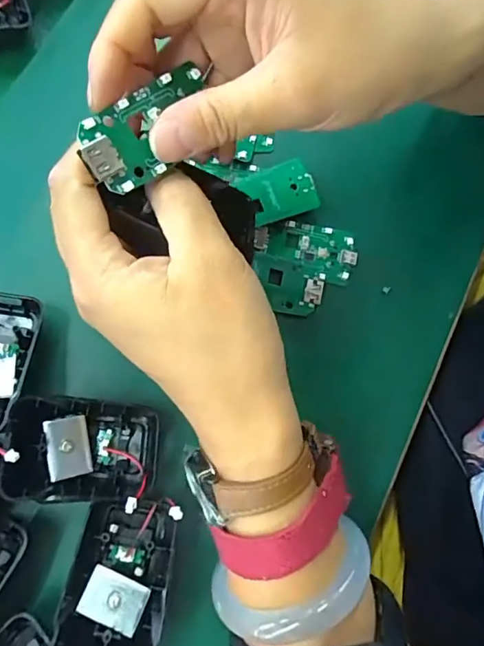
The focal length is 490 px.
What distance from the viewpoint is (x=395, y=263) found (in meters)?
0.292

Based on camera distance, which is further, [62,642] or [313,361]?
[313,361]

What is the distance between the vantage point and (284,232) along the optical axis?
0.284 m

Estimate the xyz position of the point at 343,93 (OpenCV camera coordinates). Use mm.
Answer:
(34, -79, 163)

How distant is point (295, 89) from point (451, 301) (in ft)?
0.596

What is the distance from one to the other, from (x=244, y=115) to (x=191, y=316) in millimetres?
72

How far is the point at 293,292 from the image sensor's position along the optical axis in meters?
0.274

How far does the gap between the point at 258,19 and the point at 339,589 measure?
210 millimetres

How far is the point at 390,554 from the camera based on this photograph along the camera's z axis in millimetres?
397

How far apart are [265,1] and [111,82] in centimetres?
5.8

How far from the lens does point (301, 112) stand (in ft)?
0.540

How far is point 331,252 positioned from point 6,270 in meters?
0.206

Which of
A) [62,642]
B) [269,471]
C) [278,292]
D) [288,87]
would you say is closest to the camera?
[288,87]

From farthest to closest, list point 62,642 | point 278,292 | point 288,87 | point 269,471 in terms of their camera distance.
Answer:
point 278,292 → point 62,642 → point 269,471 → point 288,87

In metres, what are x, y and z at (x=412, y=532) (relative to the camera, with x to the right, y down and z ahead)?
(0.130, 0.158, 0.401)

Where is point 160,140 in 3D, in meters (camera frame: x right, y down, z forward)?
(-0.029, -0.066, 0.169)

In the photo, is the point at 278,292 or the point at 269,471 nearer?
the point at 269,471

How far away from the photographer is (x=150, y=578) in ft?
0.791

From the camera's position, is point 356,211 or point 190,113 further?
point 356,211

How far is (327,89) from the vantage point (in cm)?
16.0

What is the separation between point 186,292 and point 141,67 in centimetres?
9.1

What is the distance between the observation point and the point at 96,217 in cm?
16.8

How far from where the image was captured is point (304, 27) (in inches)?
6.11
